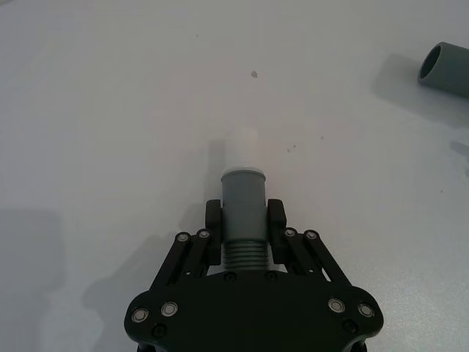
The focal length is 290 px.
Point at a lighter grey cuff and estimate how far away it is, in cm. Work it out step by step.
Pixel: (243, 208)
Edges: (223, 219), (266, 218)
Apparent span = sqrt((266 - 223)**2 + (219 - 218)**2) = 43 px
Real span ~ 2.2 cm
Distance = focal length * real span / apparent span = 290 * 2.2 / 43 = 14.8 cm
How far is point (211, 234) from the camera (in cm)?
14.2
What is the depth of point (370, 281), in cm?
16.1
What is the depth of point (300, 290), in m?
0.101
